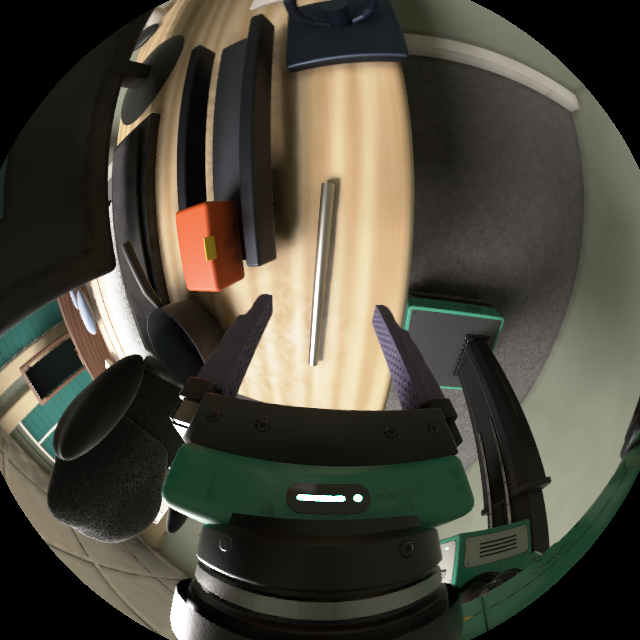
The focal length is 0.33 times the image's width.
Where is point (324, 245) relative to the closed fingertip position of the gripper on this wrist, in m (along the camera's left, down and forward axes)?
(-0.002, -0.079, 0.074)

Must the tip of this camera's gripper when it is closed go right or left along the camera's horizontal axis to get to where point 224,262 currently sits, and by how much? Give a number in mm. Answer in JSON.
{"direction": "left", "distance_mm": 107}

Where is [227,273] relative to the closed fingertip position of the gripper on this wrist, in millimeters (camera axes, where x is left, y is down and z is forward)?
(106, -43, 52)

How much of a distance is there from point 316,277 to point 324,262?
22 millimetres

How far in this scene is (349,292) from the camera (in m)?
0.275

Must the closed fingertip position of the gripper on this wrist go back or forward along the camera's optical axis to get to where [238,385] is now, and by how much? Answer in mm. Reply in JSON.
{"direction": "back", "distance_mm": 74}

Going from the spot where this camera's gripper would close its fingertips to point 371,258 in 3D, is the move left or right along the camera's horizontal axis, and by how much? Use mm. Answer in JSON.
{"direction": "right", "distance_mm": 60}

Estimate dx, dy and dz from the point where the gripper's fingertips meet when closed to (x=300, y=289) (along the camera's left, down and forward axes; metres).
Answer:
(0.030, -0.034, 0.126)

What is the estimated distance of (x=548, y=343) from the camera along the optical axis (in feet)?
2.514

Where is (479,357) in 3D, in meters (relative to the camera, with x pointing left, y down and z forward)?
(-0.571, 0.134, 0.606)

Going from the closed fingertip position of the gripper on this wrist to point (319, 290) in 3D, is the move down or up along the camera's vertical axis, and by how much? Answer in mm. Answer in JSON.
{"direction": "up", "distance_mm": 29}

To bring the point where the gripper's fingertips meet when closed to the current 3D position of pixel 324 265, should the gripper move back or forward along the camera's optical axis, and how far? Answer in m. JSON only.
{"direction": "forward", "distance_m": 0.087}

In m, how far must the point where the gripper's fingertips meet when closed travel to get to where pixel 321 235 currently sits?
0.114

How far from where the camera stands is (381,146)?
18.0cm

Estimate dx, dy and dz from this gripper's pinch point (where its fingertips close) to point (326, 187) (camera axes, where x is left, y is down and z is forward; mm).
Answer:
(-4, -141, 41)

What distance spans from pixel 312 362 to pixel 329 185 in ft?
0.817

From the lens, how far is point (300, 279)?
0.287 m

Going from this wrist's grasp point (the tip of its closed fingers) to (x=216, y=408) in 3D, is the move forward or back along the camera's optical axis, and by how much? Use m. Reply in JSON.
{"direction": "back", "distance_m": 0.113}

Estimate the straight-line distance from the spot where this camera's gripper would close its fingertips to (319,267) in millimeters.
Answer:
104
